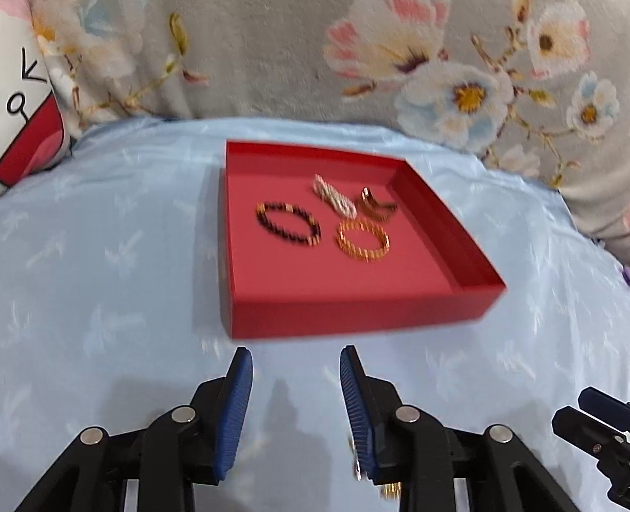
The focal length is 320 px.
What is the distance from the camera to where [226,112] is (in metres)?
0.465

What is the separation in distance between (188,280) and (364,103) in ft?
1.334

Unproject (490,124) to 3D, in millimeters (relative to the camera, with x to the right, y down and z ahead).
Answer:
(336, -252, 501)

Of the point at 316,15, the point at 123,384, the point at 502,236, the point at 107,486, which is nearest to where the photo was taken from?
the point at 107,486

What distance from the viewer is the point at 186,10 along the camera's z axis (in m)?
0.318

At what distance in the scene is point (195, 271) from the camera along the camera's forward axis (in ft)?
0.831

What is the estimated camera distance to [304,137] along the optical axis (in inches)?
18.55

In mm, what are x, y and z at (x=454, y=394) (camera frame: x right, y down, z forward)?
(112, 107, 215)

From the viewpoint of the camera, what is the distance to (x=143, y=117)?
1.416ft

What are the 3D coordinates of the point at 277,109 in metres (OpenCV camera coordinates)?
(-0.059, -0.242, 0.480)

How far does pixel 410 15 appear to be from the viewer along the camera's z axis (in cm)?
35.0

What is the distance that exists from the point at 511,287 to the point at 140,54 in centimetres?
61.0

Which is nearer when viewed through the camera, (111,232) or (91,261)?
(91,261)

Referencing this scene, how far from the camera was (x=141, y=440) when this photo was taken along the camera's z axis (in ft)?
0.217

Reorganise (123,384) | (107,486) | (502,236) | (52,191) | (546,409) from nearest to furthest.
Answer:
(107,486), (123,384), (546,409), (52,191), (502,236)

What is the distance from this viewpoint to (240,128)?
452 mm

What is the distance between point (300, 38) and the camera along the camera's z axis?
0.384m

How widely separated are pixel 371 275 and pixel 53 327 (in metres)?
0.281

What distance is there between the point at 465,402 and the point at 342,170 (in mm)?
313

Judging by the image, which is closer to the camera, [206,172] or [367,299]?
[367,299]

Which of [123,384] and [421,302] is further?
[421,302]

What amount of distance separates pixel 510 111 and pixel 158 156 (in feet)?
1.963

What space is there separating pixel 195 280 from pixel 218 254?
0.119 feet
